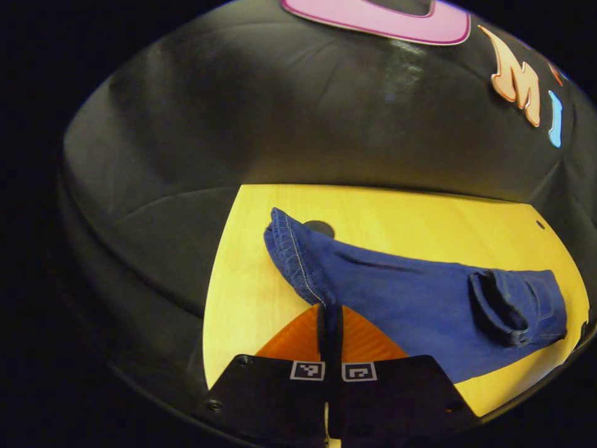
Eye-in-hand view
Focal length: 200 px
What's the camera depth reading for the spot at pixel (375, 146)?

29.8 cm.

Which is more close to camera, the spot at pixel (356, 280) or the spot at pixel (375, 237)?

The spot at pixel (356, 280).

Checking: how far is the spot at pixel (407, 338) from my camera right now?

15.2 cm.

